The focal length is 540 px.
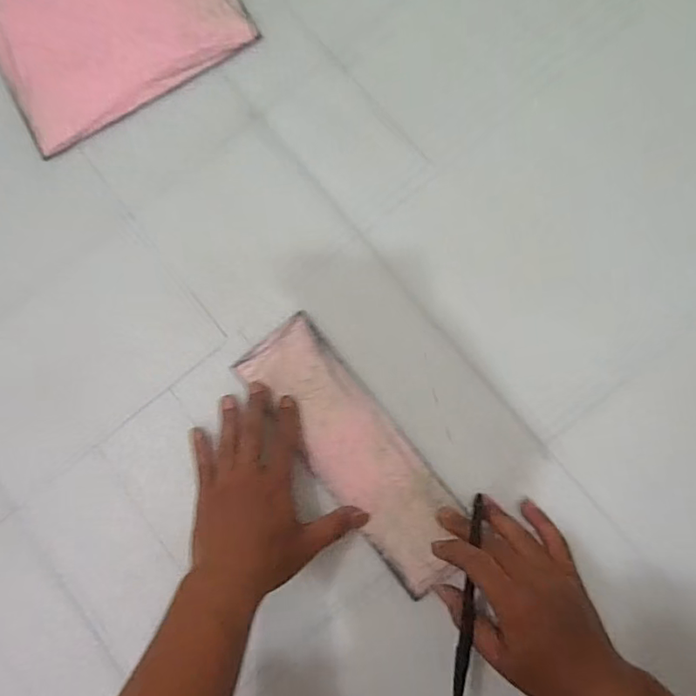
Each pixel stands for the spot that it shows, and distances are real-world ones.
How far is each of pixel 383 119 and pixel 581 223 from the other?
0.197 m

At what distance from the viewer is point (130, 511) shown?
46.3 centimetres

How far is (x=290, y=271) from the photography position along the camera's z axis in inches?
19.56

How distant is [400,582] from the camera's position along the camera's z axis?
43.8 centimetres

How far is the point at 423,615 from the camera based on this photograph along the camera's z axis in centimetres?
43.0

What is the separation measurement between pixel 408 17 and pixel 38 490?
53.8 cm

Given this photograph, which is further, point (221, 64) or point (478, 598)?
point (221, 64)

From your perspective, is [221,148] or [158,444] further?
[221,148]

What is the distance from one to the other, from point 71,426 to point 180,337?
127 mm

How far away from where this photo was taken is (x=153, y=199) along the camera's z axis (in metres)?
0.511

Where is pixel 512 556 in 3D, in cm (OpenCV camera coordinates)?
(12.0, 15.4, 39.6)

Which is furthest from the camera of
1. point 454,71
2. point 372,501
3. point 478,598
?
point 454,71

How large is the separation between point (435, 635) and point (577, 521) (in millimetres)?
148

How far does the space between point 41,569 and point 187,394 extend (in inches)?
7.90

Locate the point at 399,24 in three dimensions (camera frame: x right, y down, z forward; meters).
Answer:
(0.045, -0.287, 0.512)

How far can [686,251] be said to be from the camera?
463 millimetres

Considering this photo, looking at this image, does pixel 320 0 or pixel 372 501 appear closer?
pixel 372 501

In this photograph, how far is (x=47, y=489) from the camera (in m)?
0.471

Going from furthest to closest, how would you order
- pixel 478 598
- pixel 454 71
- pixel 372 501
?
1. pixel 454 71
2. pixel 372 501
3. pixel 478 598

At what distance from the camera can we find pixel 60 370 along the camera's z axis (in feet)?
1.553

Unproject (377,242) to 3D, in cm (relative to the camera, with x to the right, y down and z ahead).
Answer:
(2.5, -9.3, 49.6)

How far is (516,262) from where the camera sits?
1.561 feet

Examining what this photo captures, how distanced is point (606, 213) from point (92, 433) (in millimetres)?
482
